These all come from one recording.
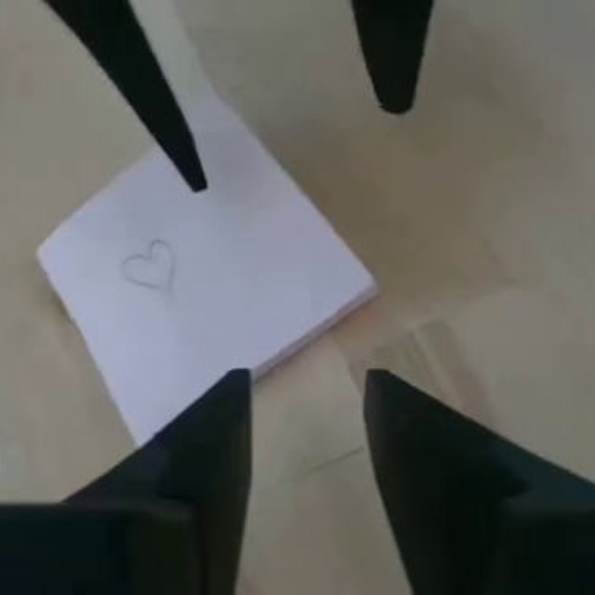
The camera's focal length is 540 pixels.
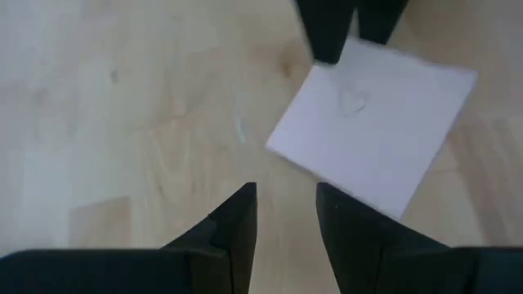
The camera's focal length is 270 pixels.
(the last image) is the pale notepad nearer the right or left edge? right
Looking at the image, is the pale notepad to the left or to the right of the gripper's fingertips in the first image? left
